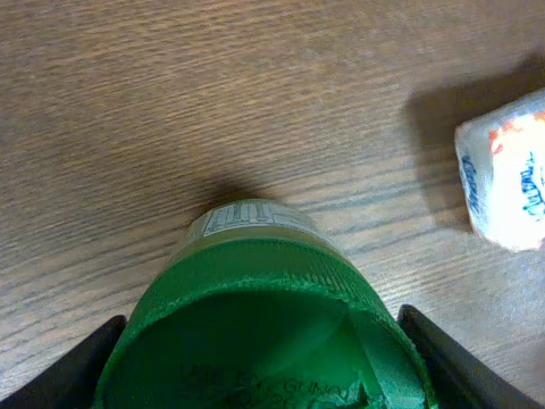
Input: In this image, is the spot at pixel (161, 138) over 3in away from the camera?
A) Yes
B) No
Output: A
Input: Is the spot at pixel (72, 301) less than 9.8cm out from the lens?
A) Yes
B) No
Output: B
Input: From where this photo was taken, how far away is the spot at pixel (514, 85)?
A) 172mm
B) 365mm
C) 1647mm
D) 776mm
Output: A
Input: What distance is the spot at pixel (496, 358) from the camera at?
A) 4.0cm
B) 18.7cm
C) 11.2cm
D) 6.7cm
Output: B
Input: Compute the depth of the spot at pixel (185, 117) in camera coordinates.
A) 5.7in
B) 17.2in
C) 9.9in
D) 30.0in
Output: A
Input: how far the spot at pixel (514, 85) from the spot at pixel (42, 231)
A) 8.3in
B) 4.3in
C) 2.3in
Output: A
